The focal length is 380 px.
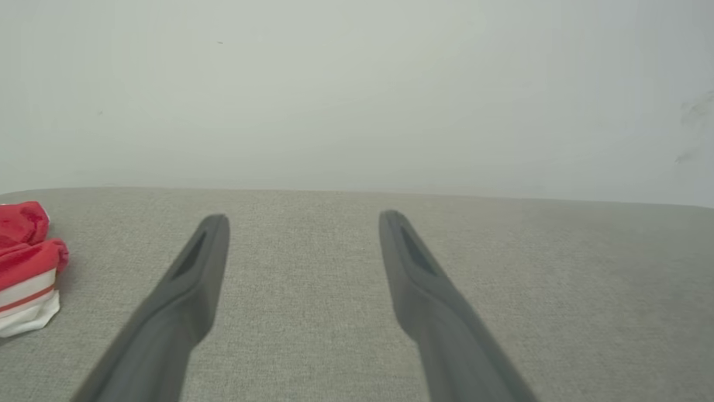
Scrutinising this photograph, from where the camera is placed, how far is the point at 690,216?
535mm

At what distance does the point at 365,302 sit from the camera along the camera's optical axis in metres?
0.302

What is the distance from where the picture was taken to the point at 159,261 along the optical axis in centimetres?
31.9

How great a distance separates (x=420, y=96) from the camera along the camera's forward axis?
63.3cm

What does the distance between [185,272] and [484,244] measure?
1.177ft

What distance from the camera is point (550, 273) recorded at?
364 millimetres

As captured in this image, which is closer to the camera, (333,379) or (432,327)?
(432,327)

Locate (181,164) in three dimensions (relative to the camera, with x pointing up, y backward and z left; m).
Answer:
(0.065, -0.636, 0.305)

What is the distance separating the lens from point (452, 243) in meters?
0.394

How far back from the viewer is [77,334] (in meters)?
0.244

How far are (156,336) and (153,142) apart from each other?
0.639 metres

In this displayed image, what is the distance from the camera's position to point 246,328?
0.265 meters

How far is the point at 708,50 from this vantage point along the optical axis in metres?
0.661

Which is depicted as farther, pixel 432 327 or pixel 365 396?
pixel 365 396

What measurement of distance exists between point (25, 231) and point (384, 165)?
519 mm

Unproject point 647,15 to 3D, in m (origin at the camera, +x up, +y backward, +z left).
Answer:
(0.296, -0.620, -0.465)

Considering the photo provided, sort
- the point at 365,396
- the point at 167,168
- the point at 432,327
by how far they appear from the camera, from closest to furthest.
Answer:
1. the point at 432,327
2. the point at 365,396
3. the point at 167,168

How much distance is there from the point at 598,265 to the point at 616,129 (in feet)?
1.455

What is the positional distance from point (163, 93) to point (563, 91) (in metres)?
0.662

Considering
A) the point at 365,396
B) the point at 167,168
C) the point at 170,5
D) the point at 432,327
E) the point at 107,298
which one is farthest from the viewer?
the point at 167,168

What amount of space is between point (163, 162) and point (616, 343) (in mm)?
652

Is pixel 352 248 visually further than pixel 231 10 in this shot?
No

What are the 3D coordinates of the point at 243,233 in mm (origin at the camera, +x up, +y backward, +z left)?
(-32, -374, 114)
